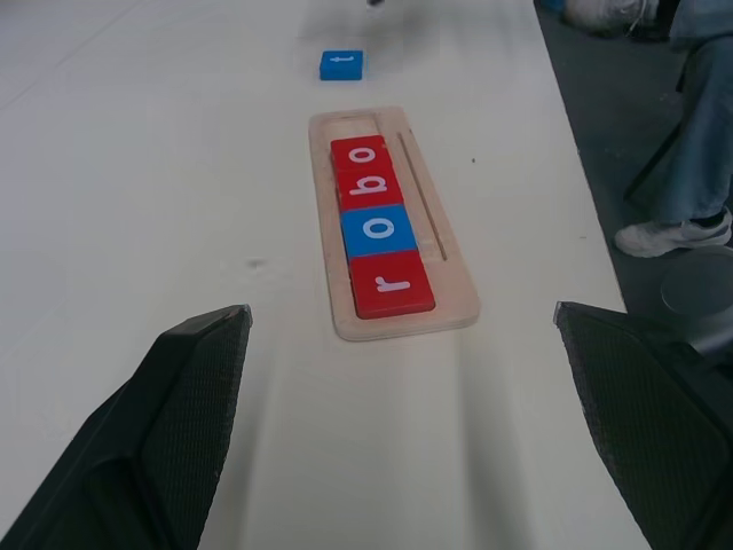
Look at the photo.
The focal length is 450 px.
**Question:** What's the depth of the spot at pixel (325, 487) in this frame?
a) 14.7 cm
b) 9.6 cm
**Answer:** a

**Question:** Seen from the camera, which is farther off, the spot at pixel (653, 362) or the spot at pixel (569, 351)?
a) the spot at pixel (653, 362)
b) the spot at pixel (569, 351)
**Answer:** b

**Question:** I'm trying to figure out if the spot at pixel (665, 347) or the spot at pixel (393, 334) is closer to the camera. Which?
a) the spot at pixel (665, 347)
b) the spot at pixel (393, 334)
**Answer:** a

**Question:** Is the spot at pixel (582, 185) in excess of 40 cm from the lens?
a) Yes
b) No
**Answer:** b

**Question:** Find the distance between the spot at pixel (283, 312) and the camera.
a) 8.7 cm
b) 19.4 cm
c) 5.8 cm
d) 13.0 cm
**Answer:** b

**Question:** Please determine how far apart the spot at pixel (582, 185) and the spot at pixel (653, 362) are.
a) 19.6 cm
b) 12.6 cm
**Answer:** a

